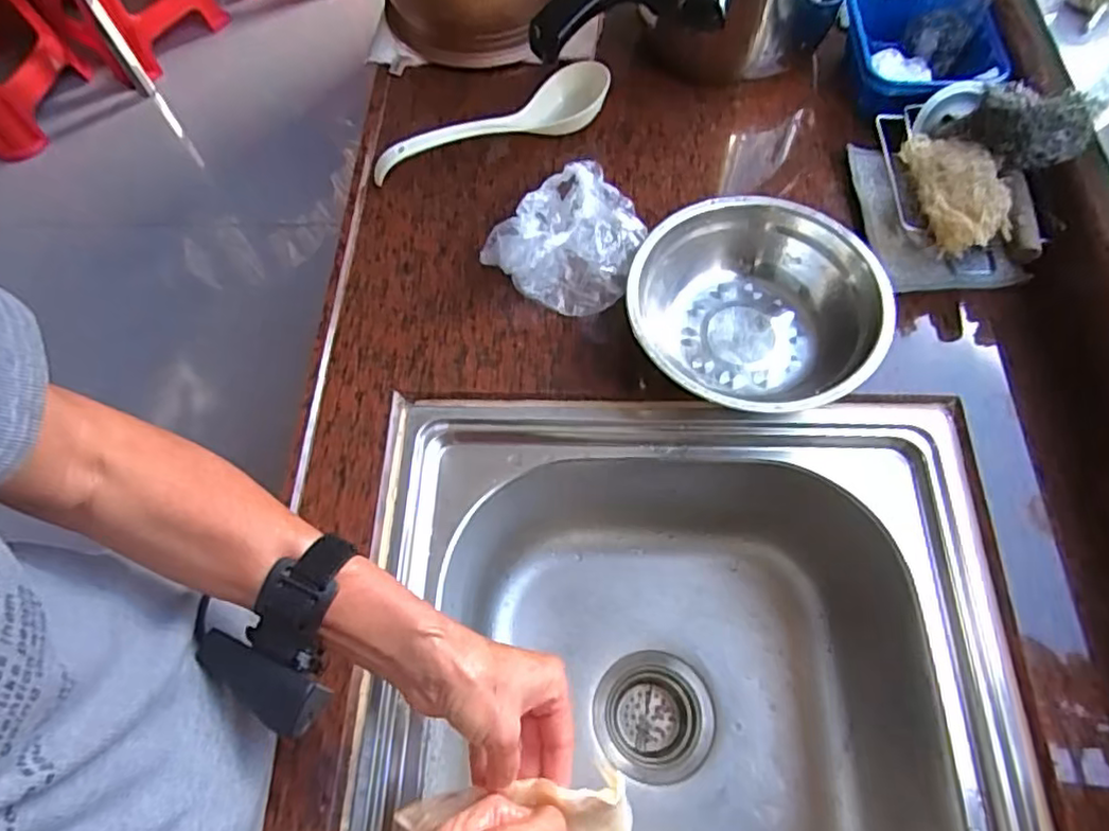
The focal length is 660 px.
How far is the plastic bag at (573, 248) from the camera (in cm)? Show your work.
Edge pixels: (523, 296), (624, 195)
True size ≈ 11.8 cm
Apparent size = √((624 − 523)² + (296 − 195)²) = 143 px
Depth = focal length × true size ÷ apparent size = 660 × 11.8 ÷ 143 = 54.5 cm
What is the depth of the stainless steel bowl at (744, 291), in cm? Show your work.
Edge pixels: (625, 301), (895, 301)
True size ≈ 20.5 cm
Apparent size = 895 − 625 = 270 px
Depth = focal length × true size ÷ apparent size = 660 × 20.5 ÷ 270 = 50.1 cm
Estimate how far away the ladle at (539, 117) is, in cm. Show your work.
Edge pixels: (377, 186), (611, 78)
True size ≈ 24.1 cm
Apparent size = √((611 − 377)² + (186 − 78)²) = 258 px
Depth = focal length × true size ÷ apparent size = 660 × 24.1 ÷ 258 = 61.7 cm
